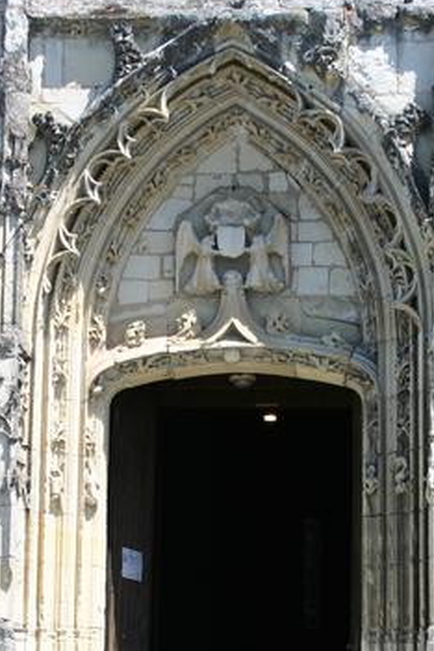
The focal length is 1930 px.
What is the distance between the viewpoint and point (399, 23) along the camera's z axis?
39.0ft

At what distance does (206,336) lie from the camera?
12.0 metres

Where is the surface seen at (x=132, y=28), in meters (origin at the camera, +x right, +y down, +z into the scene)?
(-0.52, -1.83, 11.99)

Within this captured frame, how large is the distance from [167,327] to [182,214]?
2.39 ft

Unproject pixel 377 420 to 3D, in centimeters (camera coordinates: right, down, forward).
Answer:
(98, 58, 1175)

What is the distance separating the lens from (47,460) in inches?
461

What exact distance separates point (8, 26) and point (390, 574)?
4.09 meters

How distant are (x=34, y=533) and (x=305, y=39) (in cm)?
342

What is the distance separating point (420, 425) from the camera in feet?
37.7

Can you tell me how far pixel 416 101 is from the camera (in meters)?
11.8

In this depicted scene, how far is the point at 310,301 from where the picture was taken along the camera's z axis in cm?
1204

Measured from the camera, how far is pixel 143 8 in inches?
474

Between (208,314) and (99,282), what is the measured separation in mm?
713

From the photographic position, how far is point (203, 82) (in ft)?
39.5

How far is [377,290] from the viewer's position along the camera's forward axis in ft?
38.9

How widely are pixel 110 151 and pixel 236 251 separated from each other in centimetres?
99

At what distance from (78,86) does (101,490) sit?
2511 millimetres

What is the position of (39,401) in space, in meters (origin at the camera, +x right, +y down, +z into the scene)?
(-1.08, 0.46, 11.76)
